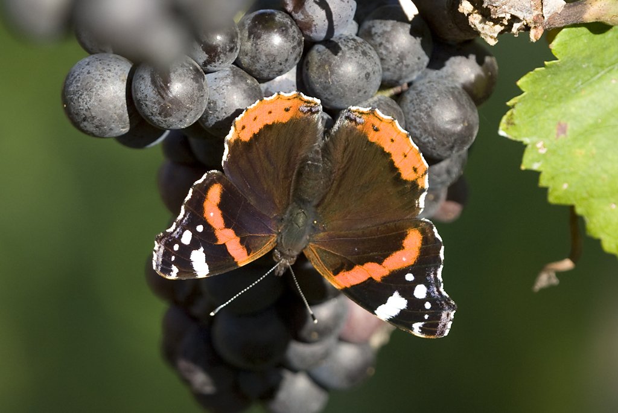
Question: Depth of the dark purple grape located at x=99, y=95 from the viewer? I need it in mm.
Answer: Close to 190 mm.

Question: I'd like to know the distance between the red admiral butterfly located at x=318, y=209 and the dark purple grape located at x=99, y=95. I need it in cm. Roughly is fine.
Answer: It's about 5 cm.

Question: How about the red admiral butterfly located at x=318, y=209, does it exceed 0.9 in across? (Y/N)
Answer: Y

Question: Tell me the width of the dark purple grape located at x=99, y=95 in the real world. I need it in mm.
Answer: About 15 mm, judging by the image.

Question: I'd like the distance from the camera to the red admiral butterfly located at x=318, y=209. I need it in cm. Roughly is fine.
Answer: Maybe 22 cm.

